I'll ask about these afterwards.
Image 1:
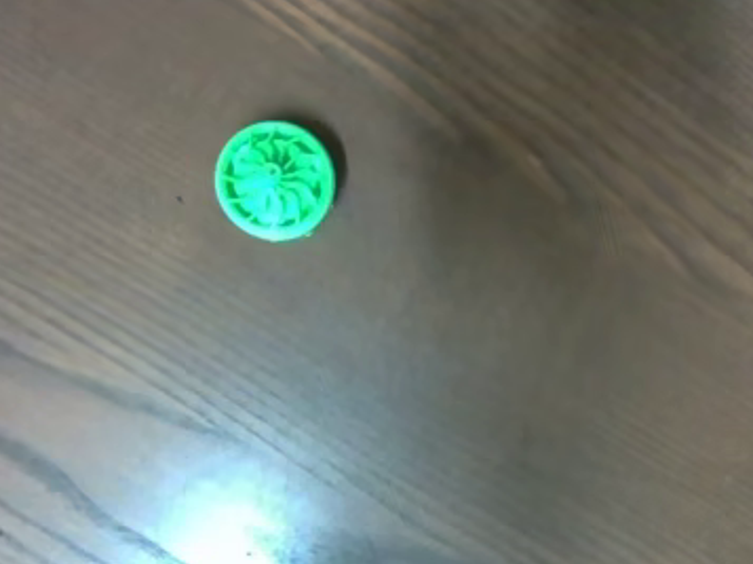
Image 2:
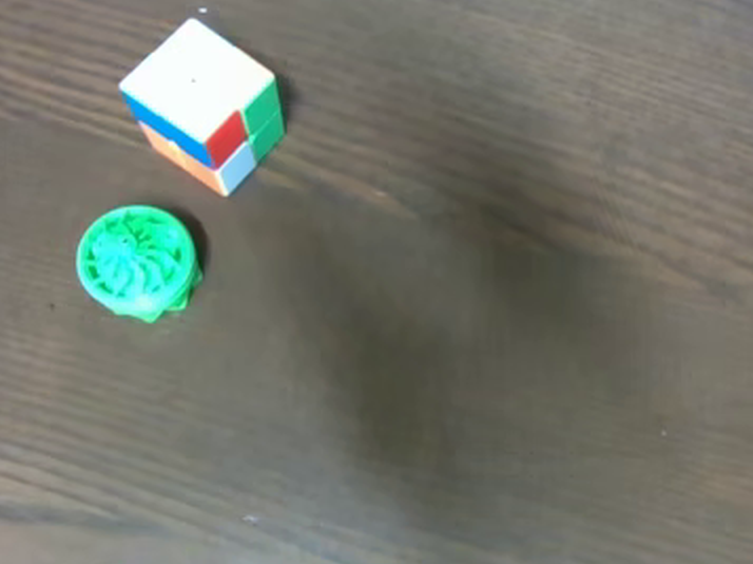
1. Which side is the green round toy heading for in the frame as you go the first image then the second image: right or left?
Left
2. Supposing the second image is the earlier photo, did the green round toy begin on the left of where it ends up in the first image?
Yes
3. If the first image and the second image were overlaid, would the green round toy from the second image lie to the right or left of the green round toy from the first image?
Left
